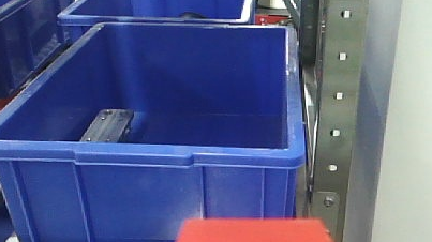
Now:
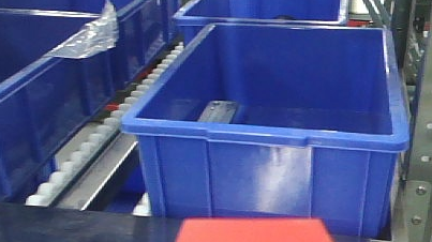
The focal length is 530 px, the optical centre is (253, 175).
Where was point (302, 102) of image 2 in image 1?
[207, 107]
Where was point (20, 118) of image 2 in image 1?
out of view
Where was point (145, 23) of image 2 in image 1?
[35, 23]
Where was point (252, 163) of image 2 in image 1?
[132, 187]
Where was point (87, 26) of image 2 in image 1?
out of view
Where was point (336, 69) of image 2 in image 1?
[240, 70]
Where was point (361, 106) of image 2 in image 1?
[270, 109]
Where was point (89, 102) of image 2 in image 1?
out of view
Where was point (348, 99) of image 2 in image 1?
[256, 102]
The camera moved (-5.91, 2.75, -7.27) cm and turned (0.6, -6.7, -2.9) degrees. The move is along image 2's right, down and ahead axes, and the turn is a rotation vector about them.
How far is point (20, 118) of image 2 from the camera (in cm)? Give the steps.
Match in image 1: out of view, so can't triangulate
Depth ≈ 79.9 cm
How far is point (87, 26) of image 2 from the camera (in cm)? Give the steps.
Match in image 1: out of view, so can't triangulate
Depth ≈ 89.2 cm
